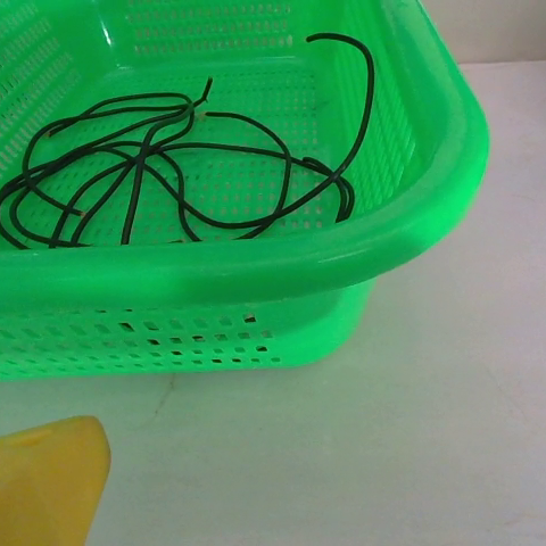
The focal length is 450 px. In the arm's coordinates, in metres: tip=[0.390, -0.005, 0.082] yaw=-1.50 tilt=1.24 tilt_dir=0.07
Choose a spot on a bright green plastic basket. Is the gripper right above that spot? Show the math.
Bright green plastic basket: at (115, 290)
Going straight down, the gripper lands at: (335, 534)
Error right in the image ≈ -0.045 m
Error up in the image ≈ 0.022 m
Image right, in the arm's axes = (cos(yaw), sin(yaw)) = (cos(-1.50), sin(-1.50)) = (0.071, -0.997)
Image up, in the arm's axes = (-sin(yaw), cos(yaw)) = (0.997, 0.071)
Move = error right × image right + error up × image up = -0.045 × (0.071, -0.997) + 0.022 × (0.997, 0.071) = (0.019, 0.046) m
New position = tip + move = (0.390, -0.005) + (0.019, 0.046) = (0.409, 0.041) m
Distance to move = √(0.019² + 0.046²) = 0.050 m
Lined up (within 0.02 m)? 0.050 ≥ 0.02, so no
